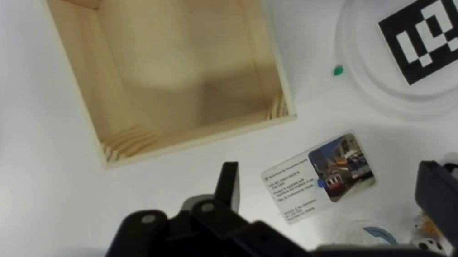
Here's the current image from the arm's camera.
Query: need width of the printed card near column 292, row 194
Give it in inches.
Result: 2.0 inches wide.
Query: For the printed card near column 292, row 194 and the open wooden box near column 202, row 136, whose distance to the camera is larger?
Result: I'd go with the printed card.
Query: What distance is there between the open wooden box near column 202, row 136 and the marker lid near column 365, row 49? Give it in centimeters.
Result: ~14.1 centimeters
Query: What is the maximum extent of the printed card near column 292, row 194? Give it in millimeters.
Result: Probably 85 millimeters.
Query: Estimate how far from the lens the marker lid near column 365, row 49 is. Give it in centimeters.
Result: The camera is 25.5 centimeters from the marker lid near column 365, row 49.
